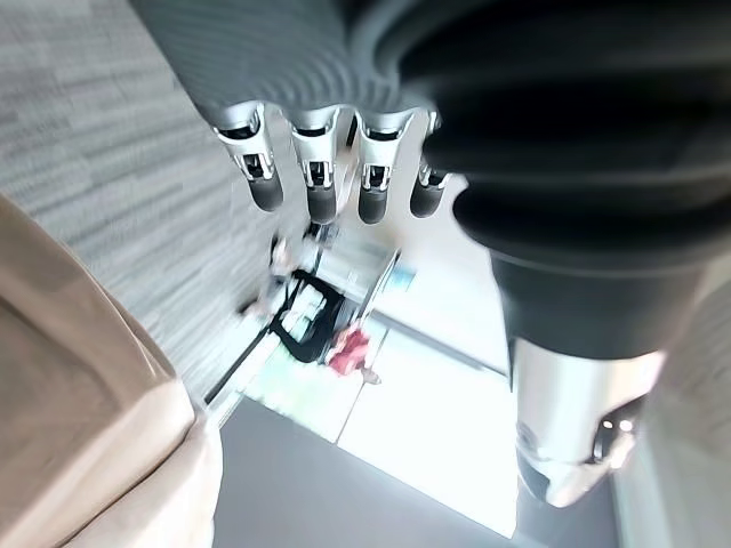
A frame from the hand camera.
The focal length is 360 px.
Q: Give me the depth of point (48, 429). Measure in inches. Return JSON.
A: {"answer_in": 11}
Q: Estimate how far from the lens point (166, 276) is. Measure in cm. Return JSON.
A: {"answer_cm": 106}
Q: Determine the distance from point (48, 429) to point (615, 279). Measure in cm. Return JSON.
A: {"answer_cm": 39}
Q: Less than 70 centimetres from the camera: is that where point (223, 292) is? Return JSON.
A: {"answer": false}
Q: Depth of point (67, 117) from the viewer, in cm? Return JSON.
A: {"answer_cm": 61}
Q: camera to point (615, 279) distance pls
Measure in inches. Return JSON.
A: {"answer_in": 3}
